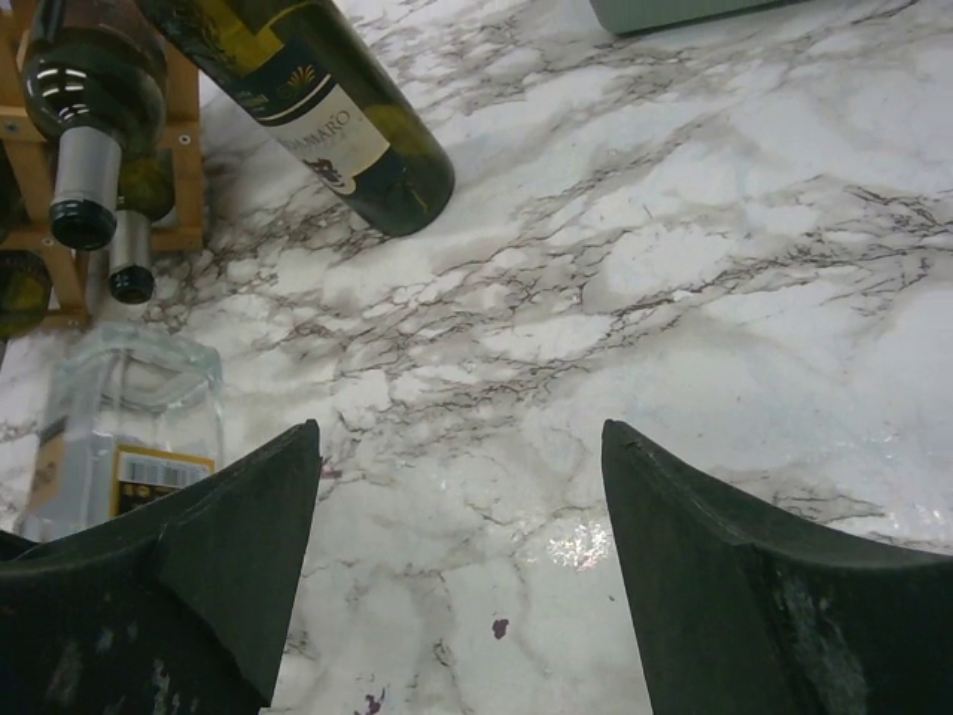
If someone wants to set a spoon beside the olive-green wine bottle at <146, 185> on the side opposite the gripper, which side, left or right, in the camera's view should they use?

left

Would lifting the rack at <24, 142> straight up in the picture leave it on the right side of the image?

no

